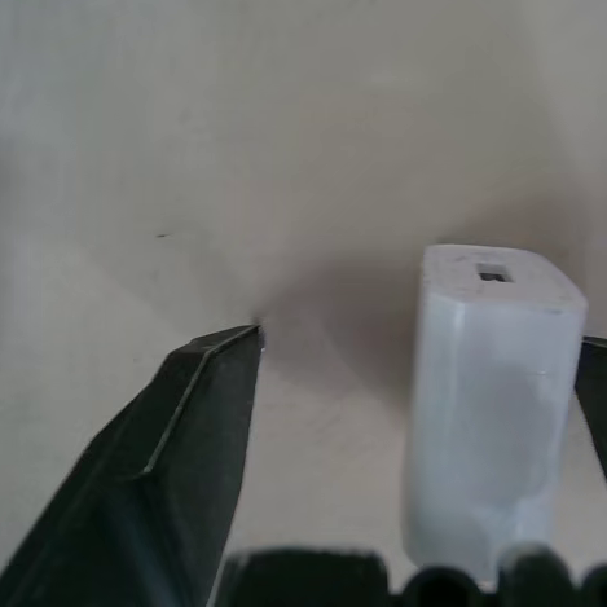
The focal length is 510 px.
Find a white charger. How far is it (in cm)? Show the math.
Position in the image: (501, 315)
Opposite edges: (413, 407), (564, 420)
Apparent span = sqrt((564 - 413)**2 + (420 - 407)**2) = 152 px
Actual span ~ 2.4 cm
Depth = focal length * actual span / apparent span = 510 * 2.4 / 152 = 8.1 cm
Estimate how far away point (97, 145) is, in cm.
9.7
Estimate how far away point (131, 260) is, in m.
0.104
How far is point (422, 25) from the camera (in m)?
0.088
